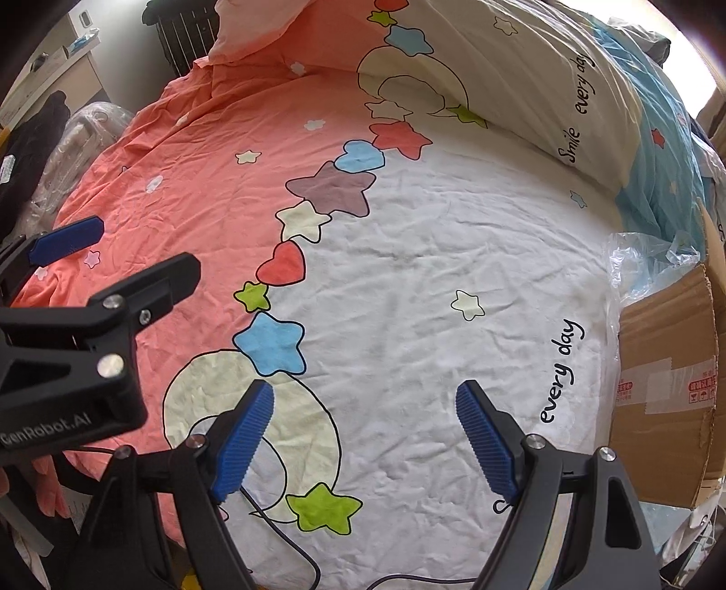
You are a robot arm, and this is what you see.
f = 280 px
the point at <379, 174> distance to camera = 0.28m
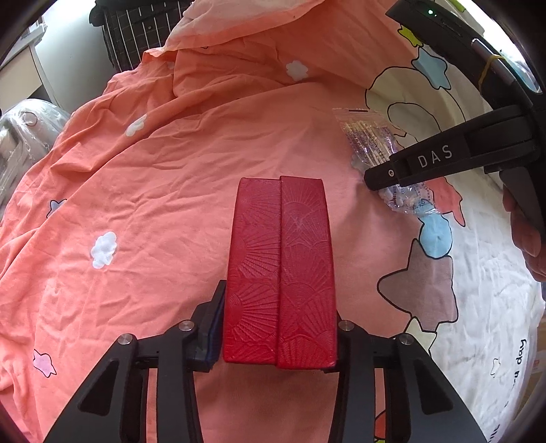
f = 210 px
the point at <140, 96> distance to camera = 0.19m
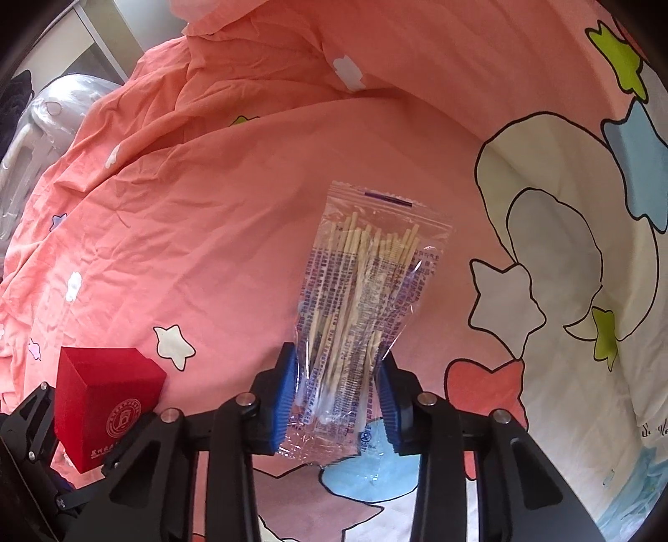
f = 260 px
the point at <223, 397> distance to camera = 0.13m
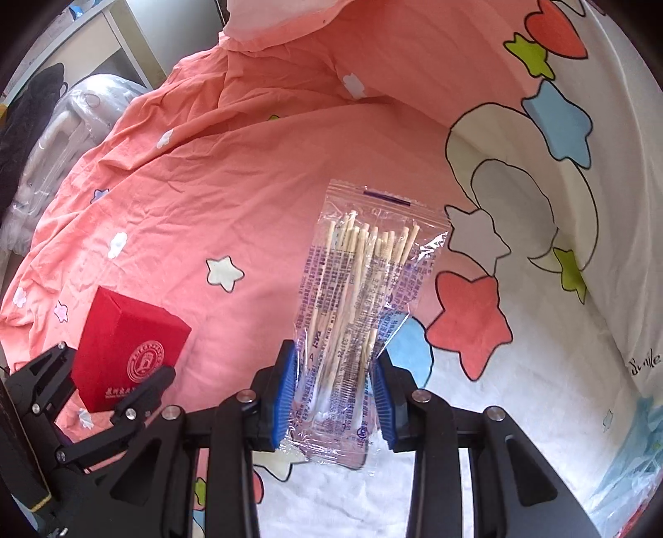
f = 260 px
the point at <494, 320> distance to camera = 0.17m
